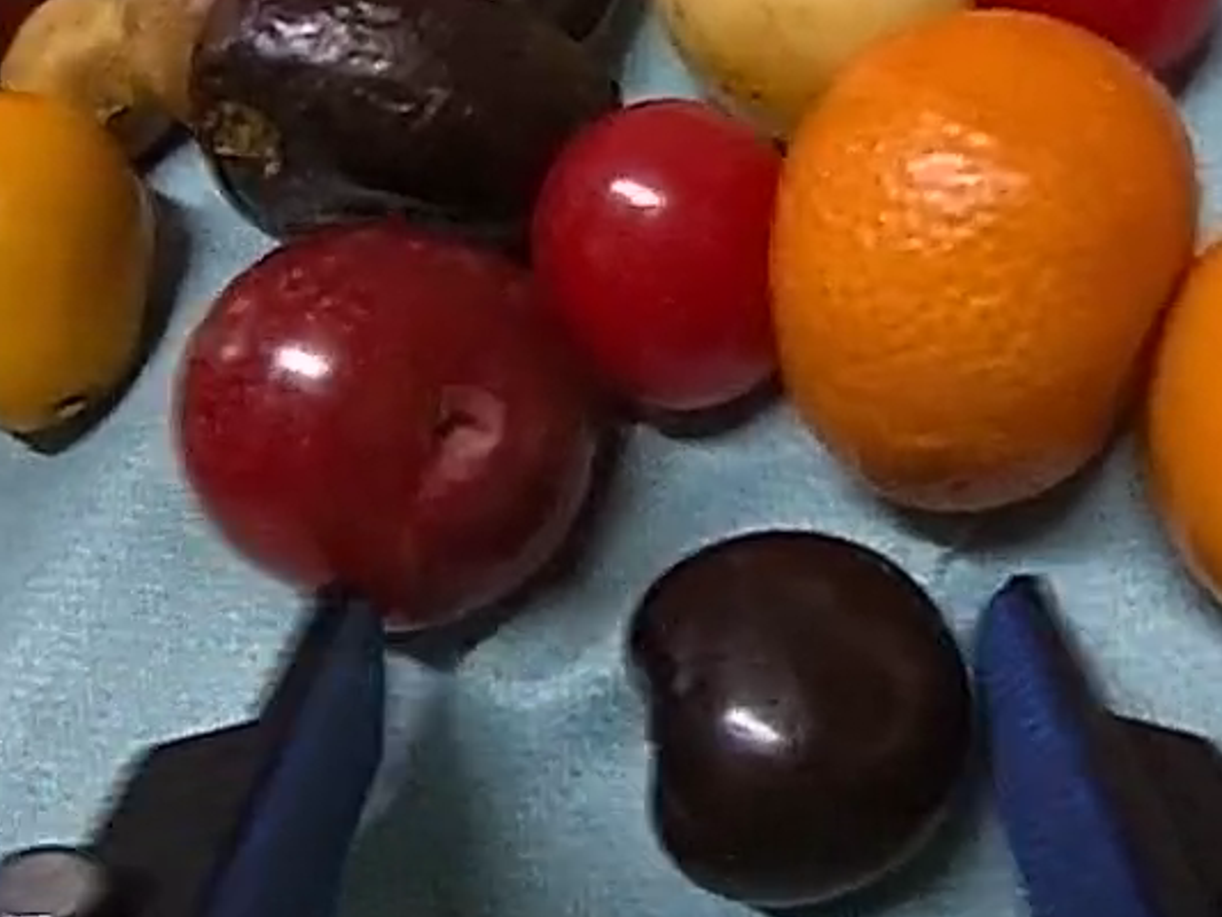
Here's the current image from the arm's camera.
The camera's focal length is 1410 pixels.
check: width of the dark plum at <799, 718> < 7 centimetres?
yes
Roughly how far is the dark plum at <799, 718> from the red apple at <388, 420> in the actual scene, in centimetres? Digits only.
4.3
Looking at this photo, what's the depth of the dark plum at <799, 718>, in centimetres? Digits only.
10.3
